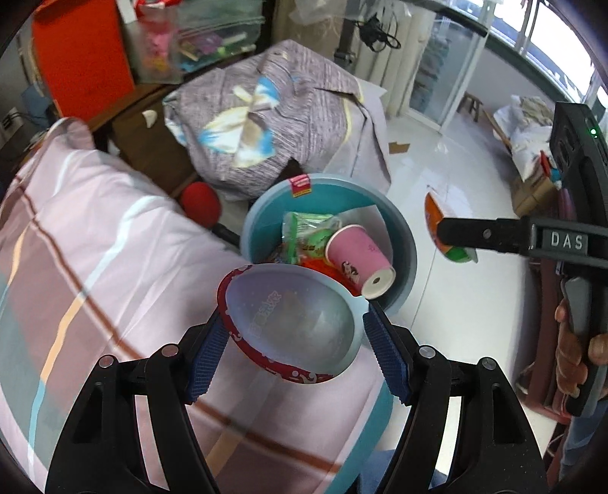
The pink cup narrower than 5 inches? Yes.
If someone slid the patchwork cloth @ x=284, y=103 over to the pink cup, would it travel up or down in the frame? Down.
